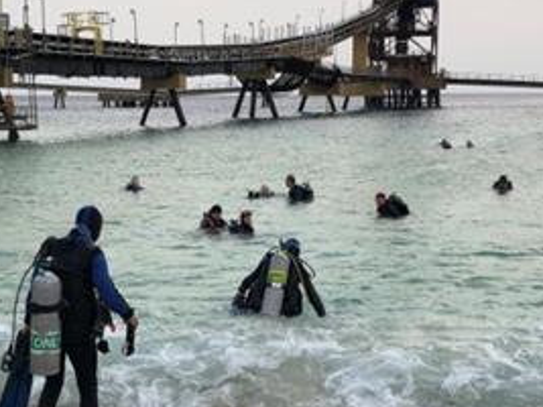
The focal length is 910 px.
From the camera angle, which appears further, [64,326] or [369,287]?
[369,287]

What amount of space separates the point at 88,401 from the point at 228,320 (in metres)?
5.41

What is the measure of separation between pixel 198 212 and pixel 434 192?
9.72m

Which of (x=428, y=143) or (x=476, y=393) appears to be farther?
(x=428, y=143)

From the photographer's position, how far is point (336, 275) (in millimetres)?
17373

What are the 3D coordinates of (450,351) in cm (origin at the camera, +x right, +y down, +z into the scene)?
(233, 193, 1186)

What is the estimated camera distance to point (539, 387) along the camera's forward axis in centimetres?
1042

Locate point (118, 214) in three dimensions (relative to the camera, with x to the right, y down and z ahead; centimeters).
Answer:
(-450, 34, 2660)

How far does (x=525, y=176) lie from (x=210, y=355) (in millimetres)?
29540

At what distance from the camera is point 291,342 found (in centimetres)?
1217

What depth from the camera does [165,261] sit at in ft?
61.7

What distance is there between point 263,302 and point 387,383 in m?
3.57

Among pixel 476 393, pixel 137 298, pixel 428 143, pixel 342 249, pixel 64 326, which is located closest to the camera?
pixel 64 326

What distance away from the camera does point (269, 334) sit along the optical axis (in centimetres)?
1260

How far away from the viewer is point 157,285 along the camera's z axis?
1631 cm

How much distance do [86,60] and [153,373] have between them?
183ft

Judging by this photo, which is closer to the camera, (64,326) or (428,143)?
(64,326)

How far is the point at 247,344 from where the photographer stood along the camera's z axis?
12.1m

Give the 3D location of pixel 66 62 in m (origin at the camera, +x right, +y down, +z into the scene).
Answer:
(-14.03, -9.58, 62.27)

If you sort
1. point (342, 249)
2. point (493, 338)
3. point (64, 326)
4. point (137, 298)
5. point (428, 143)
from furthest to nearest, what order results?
point (428, 143) → point (342, 249) → point (137, 298) → point (493, 338) → point (64, 326)

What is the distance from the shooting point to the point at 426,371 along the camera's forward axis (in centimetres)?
1094

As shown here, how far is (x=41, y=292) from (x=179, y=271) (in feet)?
33.0

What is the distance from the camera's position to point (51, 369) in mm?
7716
